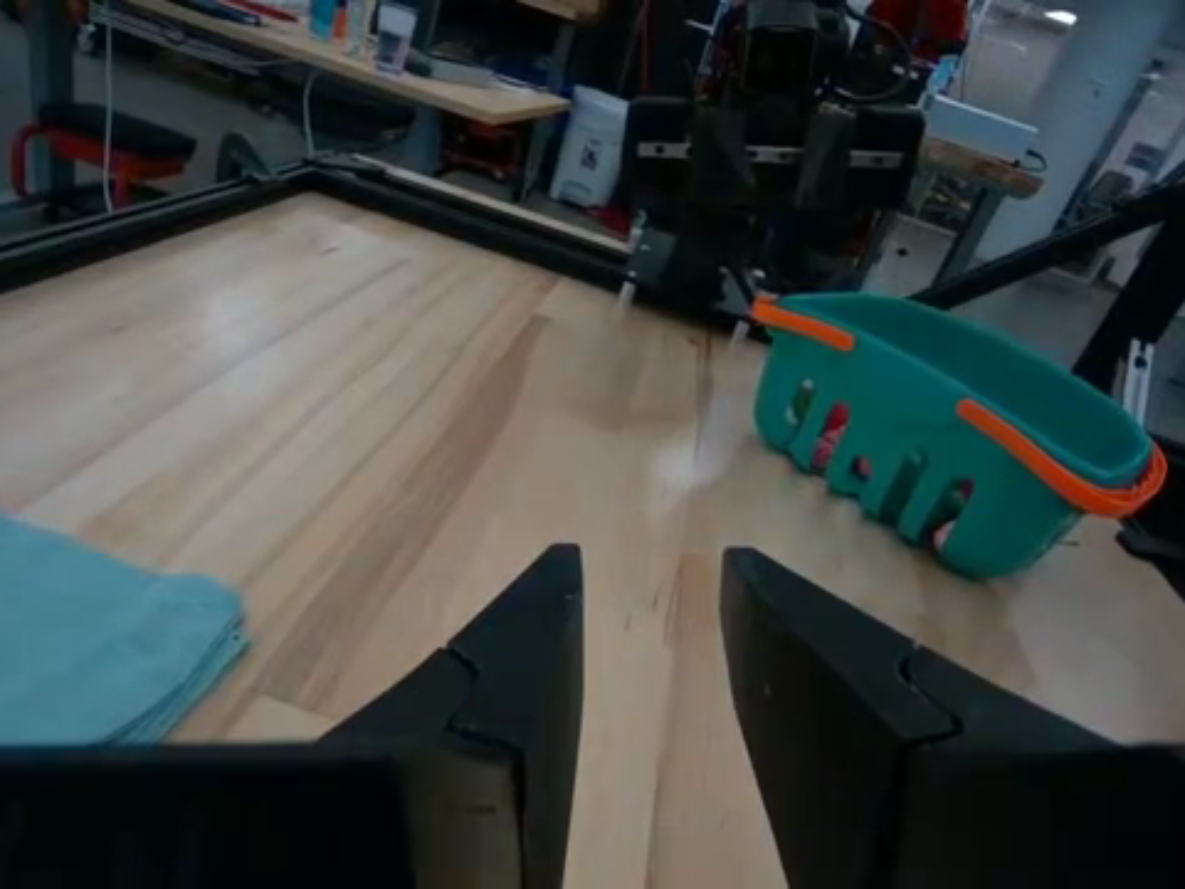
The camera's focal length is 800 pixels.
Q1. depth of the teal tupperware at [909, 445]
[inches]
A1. 17.7

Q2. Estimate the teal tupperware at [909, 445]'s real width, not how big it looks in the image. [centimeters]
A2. 21.4

